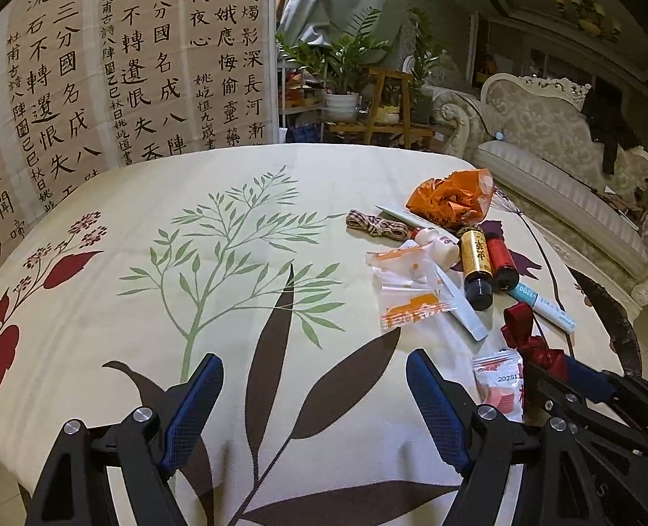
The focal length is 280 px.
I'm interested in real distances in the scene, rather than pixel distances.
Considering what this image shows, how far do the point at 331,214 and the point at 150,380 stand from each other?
21.2cm

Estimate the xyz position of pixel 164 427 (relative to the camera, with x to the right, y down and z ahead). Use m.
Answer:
(-0.047, 0.048, 0.061)

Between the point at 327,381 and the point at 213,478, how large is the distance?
0.080m

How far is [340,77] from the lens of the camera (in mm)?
1081

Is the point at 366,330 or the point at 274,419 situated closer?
the point at 274,419

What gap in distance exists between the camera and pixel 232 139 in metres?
0.916

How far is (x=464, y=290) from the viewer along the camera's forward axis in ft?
0.635

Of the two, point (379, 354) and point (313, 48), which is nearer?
point (379, 354)

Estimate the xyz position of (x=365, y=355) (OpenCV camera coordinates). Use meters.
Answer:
(0.024, 0.053, 0.152)

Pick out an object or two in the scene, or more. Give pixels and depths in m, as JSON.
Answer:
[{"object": "wafer packet", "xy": [498, 384], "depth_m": 0.121}]

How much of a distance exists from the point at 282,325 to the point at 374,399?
7.1 centimetres

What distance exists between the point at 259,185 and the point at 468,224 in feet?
0.769

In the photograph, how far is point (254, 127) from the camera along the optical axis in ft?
3.102

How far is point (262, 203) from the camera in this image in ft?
0.926

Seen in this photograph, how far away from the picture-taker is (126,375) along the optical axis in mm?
127

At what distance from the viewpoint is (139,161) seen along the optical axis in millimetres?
704

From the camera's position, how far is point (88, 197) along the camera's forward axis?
33.2 centimetres
